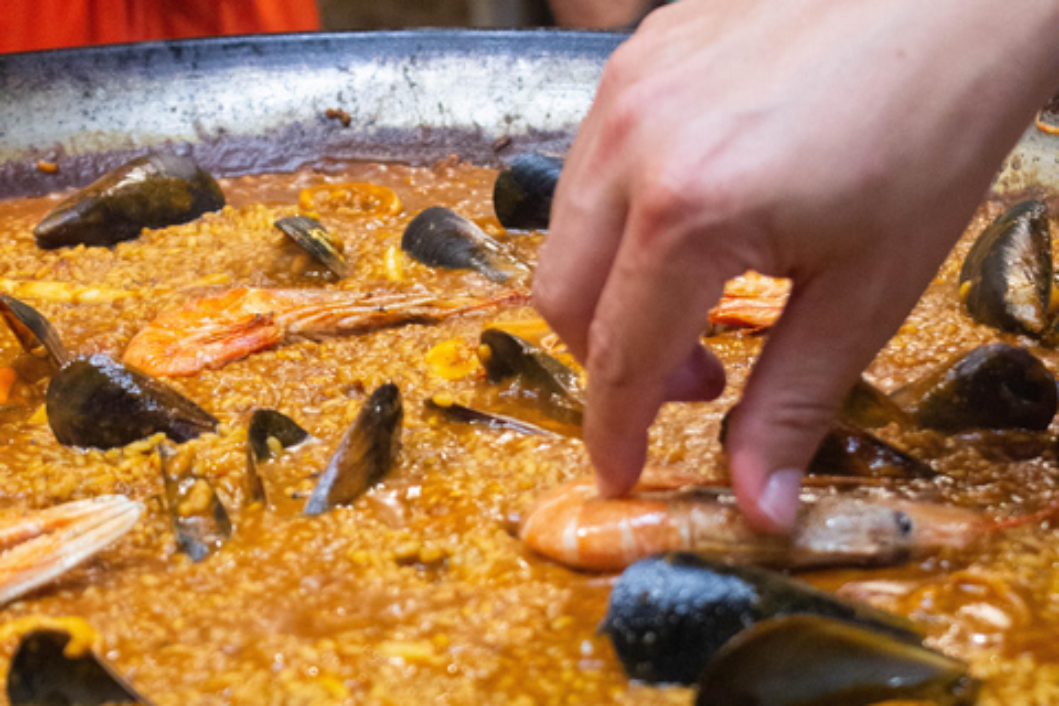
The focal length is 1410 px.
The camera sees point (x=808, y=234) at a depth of 0.300 metres.
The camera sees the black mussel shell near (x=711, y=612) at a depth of 0.338 metres.
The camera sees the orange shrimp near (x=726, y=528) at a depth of 0.368 metres.
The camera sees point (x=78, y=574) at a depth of 0.392 metres.
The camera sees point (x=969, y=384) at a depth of 0.436 metres.
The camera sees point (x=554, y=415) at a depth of 0.468 metres.
